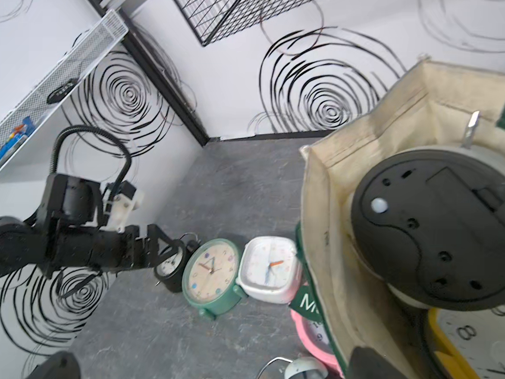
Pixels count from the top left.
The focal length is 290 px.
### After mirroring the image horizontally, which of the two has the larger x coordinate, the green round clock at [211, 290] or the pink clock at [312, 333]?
the green round clock

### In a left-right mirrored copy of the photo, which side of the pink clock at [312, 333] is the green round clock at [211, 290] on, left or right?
right

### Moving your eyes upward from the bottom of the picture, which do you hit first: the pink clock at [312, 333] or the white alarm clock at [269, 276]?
the pink clock

